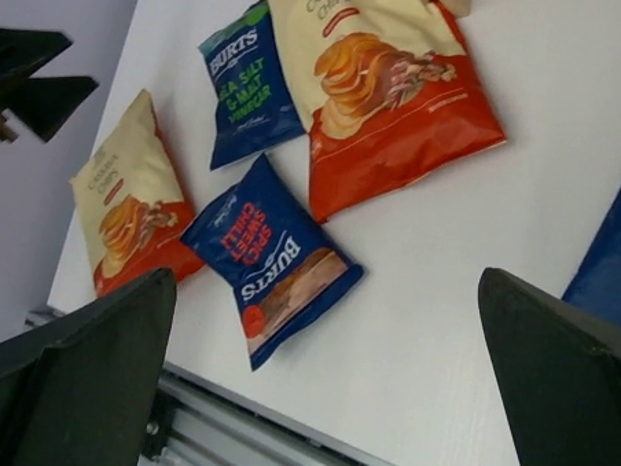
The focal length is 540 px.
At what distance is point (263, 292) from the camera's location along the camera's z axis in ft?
1.697

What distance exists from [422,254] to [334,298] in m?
0.087

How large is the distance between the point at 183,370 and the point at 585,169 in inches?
18.15

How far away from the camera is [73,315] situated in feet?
0.353

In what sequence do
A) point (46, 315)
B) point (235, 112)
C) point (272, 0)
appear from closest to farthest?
point (272, 0)
point (235, 112)
point (46, 315)

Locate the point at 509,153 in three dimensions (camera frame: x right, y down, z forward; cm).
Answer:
(15.8, -6.3, 42.0)

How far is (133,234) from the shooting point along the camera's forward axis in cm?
65.5

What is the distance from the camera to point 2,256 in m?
0.831

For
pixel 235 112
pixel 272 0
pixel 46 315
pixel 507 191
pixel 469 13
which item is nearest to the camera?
pixel 507 191

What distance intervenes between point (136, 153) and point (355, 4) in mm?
348

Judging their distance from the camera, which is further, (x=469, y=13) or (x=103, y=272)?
(x=103, y=272)

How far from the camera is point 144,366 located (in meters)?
0.128

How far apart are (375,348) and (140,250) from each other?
320 mm

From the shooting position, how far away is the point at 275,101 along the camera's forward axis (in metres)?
0.577

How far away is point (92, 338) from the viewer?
0.100 meters

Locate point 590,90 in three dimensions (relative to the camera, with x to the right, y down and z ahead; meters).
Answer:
(0.210, -0.107, 0.388)

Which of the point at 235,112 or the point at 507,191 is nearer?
the point at 507,191

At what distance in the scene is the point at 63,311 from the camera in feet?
2.670

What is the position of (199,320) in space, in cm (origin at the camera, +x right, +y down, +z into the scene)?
(-12.3, 9.8, 61.2)

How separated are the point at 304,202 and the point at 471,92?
0.201 metres

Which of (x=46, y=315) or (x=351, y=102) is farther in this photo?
(x=46, y=315)

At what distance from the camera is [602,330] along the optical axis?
9.4 centimetres

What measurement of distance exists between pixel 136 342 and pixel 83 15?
0.901 metres
